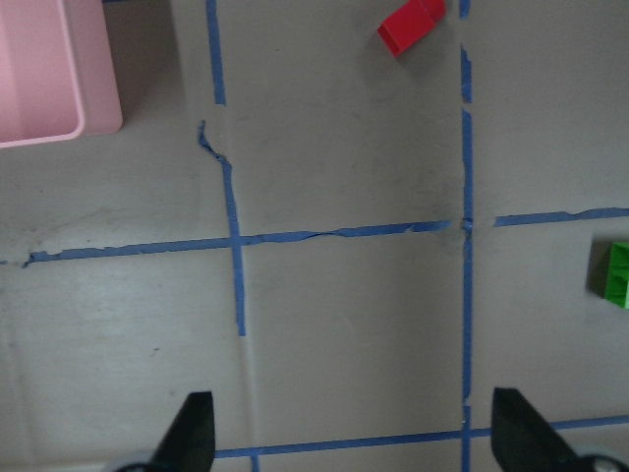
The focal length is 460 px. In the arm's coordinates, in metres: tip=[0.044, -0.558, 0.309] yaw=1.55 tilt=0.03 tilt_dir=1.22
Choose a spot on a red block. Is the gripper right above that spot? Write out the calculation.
Red block: pixel (418, 17)
Spot straight below the gripper: (320, 255)
Gap right in the picture ≈ 0.090 m
Gap up in the picture ≈ 0.217 m
Picture right, in the arm's axes = (cos(yaw), sin(yaw)) = (cos(1.55), sin(1.55)) = (0.021, 1.000)
Picture up, in the arm's axes = (-sin(yaw), cos(yaw)) = (-1.000, 0.021)
Move = gap right × picture right + gap up × picture up = 0.090 × (0.021, 1.000) + 0.217 × (-1.000, 0.021) = (-0.215, 0.095) m
Goal = tip + move = (0.044, -0.558) + (-0.215, 0.095) = (-0.171, -0.463) m
Length of the move = √((-0.215)² + 0.095²) = 0.235 m
Lined up (within 0.02 m)? 0.235 ≥ 0.02, so no
